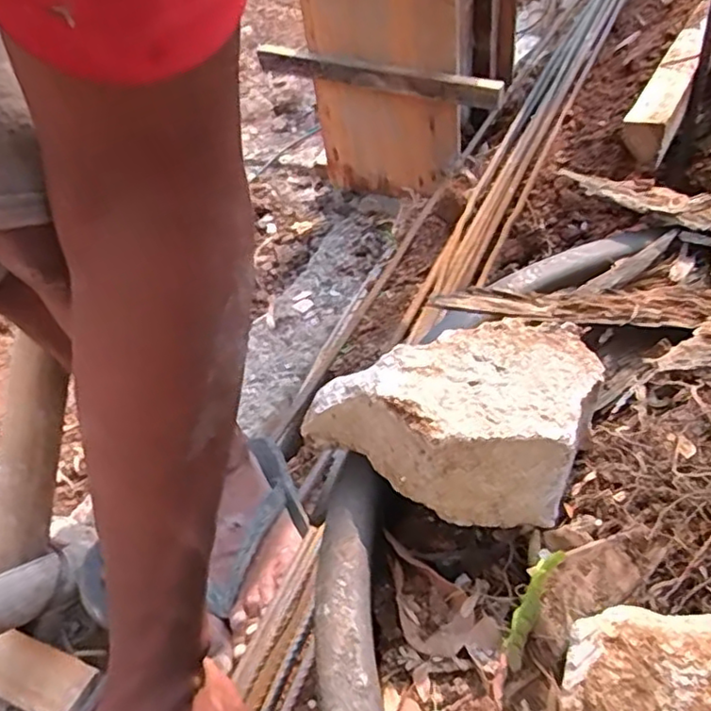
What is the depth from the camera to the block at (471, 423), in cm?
34.5
